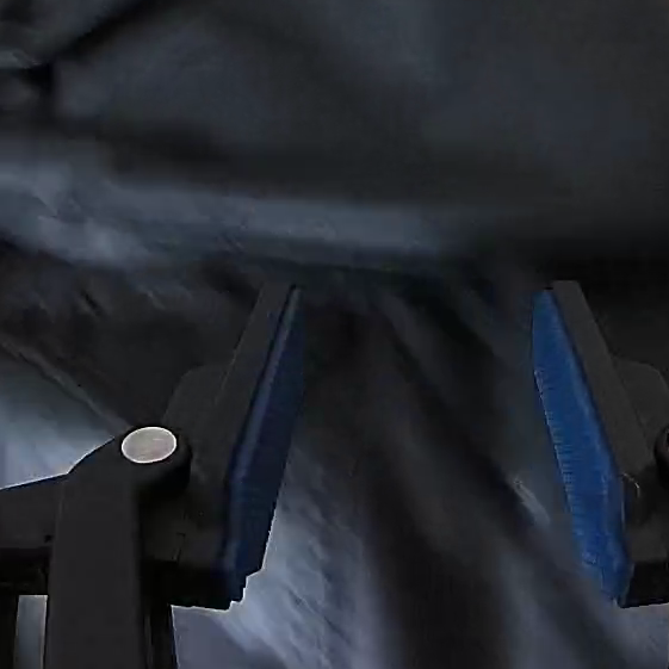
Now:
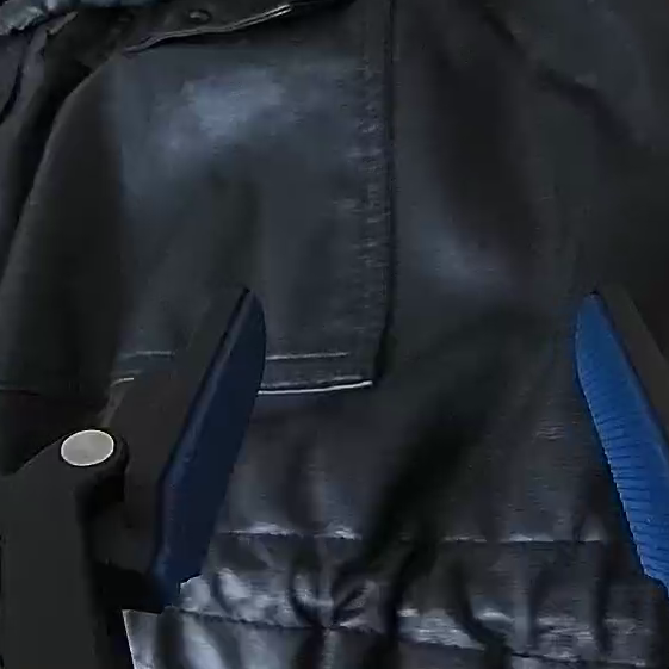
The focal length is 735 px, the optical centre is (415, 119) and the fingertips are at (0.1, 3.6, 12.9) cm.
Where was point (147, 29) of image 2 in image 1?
[32, 287]
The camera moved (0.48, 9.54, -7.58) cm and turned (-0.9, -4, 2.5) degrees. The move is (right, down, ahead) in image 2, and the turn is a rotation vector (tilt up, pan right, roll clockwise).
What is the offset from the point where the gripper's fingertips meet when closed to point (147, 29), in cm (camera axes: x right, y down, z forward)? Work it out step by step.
In image 1: (32, 287)
Lens distortion: too large to triangulate
Depth ~ 27.4 cm
Right of the camera ~ -10.6 cm
Down from the camera ~ -3.6 cm
From the fingertips = (right, down, depth) - fingertips = (-10.6, -3.6, 27.4) - (0.1, 3.6, 12.9) = (-10.7, -7.2, 14.5) cm
Between the fingers? no
